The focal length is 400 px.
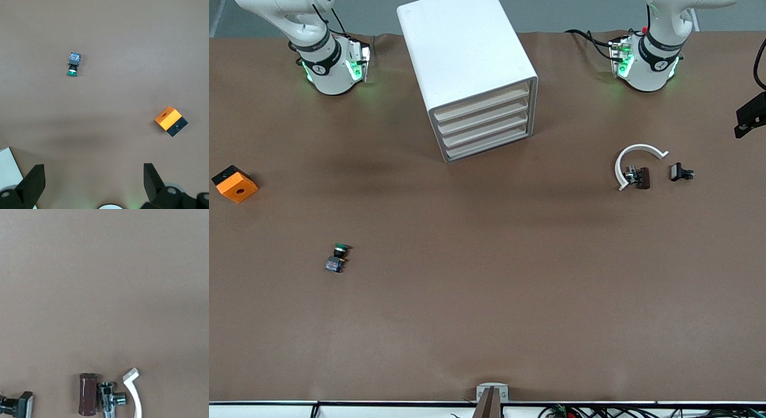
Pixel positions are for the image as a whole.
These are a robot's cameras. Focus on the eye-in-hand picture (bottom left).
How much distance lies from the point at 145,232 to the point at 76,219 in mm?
103

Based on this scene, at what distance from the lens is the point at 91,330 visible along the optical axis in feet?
1.989

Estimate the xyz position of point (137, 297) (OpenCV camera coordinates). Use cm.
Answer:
(4.9, -2.3, 60.5)

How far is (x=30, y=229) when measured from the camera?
57.8cm

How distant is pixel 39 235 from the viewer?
581 millimetres

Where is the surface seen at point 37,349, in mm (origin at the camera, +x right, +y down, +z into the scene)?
(-104, 56, 604)

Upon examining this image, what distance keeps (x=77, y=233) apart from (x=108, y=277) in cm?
7.8

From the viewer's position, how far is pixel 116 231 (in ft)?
1.932

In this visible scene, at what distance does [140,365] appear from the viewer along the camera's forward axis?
620 millimetres

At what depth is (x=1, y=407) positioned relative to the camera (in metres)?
0.594

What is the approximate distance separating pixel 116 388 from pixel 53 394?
9.9cm

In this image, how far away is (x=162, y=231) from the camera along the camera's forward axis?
0.594 metres

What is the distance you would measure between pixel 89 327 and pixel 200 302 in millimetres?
171

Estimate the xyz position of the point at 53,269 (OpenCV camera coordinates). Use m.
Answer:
(-0.076, -0.064, 0.590)

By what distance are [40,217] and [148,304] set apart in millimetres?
204

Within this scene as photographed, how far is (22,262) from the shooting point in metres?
0.584

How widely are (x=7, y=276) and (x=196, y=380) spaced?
0.333 meters

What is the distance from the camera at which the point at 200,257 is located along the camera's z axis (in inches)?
23.79
